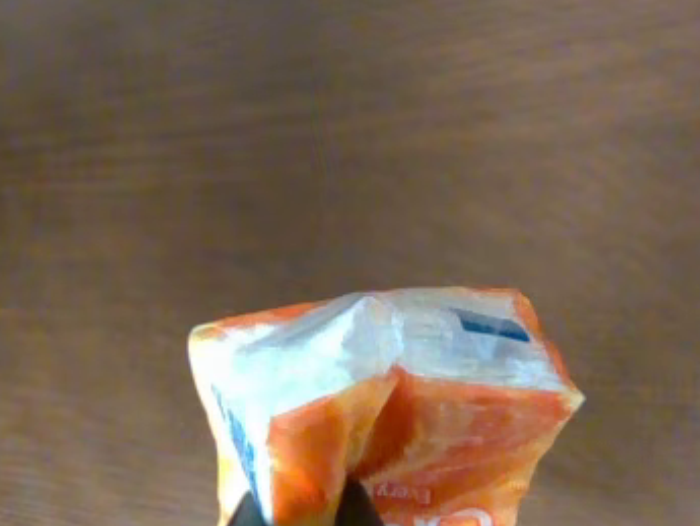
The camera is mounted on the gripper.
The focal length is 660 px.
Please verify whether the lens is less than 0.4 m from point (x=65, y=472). Yep
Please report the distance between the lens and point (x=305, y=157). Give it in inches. 7.8 in
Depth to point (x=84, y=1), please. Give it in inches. 10.1 in
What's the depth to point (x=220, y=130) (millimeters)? 215 mm
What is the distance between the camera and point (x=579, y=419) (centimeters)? 15.3 cm
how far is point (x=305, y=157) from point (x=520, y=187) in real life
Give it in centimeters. 6.5 cm
